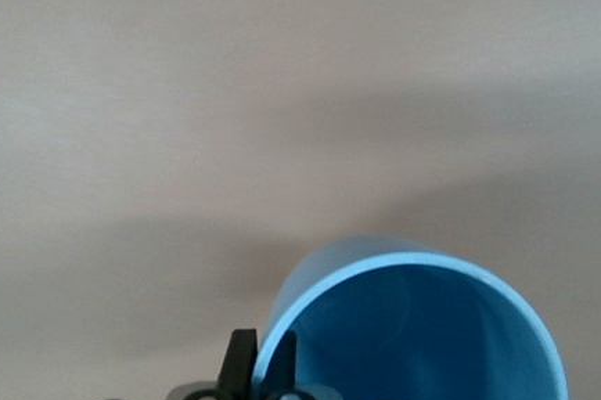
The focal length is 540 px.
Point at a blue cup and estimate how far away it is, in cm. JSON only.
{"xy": [396, 320], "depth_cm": 23.8}
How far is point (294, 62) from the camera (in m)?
0.280
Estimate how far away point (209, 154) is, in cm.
28.3
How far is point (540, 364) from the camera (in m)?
0.142
